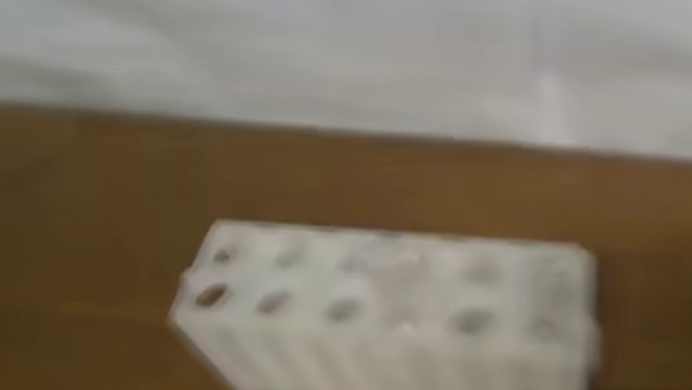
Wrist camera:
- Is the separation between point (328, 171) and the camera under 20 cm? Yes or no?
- No
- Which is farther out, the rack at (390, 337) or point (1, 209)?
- Point (1, 209)
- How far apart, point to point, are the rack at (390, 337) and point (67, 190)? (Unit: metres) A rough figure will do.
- 0.33 m
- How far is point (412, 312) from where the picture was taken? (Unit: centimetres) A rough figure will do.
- 29 cm
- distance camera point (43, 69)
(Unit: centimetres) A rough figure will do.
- 57 cm
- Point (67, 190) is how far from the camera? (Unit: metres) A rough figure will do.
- 0.53 m
